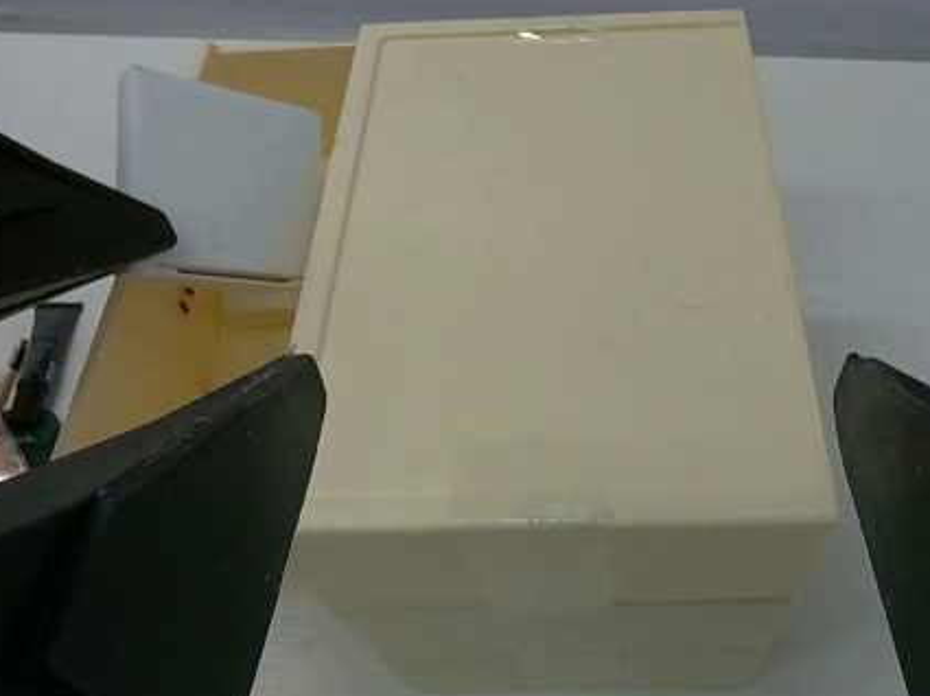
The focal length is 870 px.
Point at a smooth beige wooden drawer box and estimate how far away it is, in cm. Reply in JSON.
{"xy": [572, 486], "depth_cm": 24.9}
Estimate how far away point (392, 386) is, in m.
0.272
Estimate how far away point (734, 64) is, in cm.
35.0
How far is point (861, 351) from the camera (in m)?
0.540
